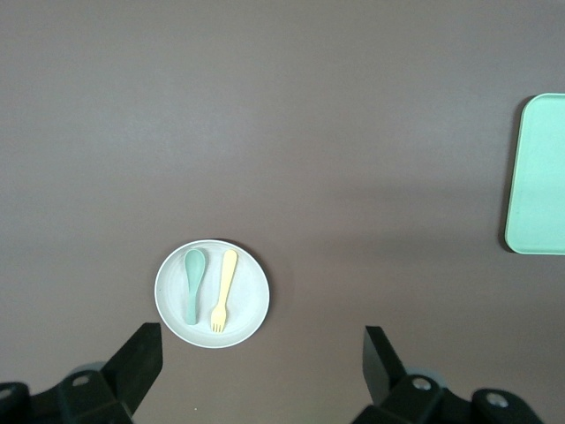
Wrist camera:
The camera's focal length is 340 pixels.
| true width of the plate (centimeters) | 19.9 |
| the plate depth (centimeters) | 60.6 |
